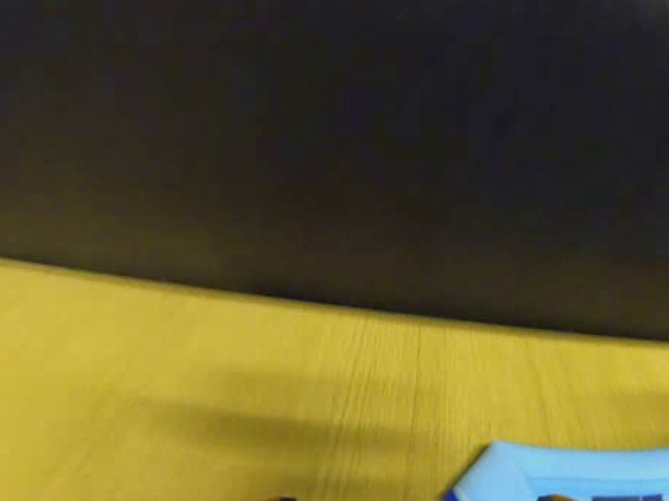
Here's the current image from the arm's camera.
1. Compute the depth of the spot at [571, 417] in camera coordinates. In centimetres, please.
roughly 22.1 centimetres
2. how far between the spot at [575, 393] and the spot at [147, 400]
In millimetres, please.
roughly 248 millimetres
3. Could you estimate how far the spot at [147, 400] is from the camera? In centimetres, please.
roughly 23.5 centimetres
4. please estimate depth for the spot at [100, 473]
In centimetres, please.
roughly 18.7 centimetres
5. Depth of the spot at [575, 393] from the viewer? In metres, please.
roughly 0.238 metres
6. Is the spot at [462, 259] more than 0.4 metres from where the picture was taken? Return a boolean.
false
